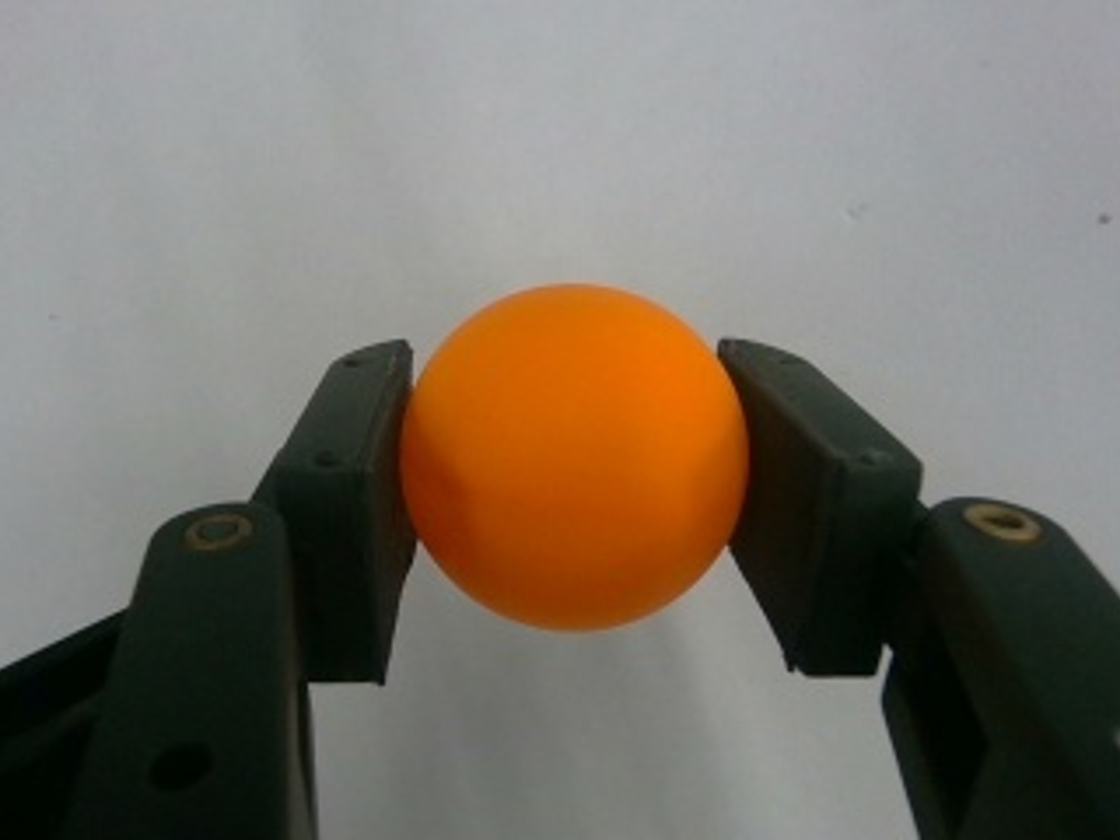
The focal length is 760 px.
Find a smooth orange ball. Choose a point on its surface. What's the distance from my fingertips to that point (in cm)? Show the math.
Where the fingertips would meet: pixel (569, 478), depth ≈ 11.2 cm
Smooth orange ball: pixel (575, 435), depth ≈ 8.8 cm
Ahead = object depth − fingertip depth = 8.8 − 11.2 = -2.4 cm
Right of the fingertips ≈ -0.1 cm
Down from the fingertips ≈ -0.7 cm
Distance = √(ahead² + right² + down²) = √((-2.4)² + (-0.1)² + (-0.7)²) = 2.5 cm
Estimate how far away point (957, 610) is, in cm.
6.5
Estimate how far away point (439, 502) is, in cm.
9.3
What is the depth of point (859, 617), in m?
0.082
